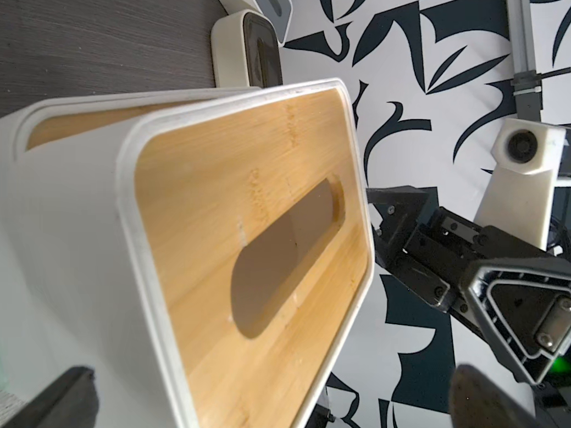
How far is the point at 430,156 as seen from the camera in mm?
728

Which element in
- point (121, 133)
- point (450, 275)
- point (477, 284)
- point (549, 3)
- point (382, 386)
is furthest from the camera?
point (382, 386)

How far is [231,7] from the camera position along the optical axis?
24.42 inches

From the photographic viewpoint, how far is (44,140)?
12.3 cm

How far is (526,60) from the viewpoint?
2.016 feet

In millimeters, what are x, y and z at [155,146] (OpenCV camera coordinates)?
(-35, -17, 96)

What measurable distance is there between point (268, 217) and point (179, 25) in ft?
1.624

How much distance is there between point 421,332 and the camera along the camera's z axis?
79.3 cm

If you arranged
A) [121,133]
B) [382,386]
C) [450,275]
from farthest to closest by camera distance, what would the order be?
[382,386]
[450,275]
[121,133]

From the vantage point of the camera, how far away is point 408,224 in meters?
0.303

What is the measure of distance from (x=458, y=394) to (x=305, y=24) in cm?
82.2

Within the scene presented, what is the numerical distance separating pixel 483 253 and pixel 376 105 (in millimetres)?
550

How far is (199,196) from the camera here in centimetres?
11.0

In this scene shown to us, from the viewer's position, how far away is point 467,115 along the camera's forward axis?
27.02 inches

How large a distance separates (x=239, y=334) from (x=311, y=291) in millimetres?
54

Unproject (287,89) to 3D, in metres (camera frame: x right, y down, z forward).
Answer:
(0.001, -0.051, 0.158)

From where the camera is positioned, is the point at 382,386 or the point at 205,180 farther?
the point at 382,386

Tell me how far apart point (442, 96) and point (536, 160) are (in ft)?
1.672

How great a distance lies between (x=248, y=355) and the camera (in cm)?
12.7

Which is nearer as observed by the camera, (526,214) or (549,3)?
(526,214)

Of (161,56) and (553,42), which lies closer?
(161,56)

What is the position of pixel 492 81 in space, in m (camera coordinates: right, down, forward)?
(0.365, -0.222, 0.660)

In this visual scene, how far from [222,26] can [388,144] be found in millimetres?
393
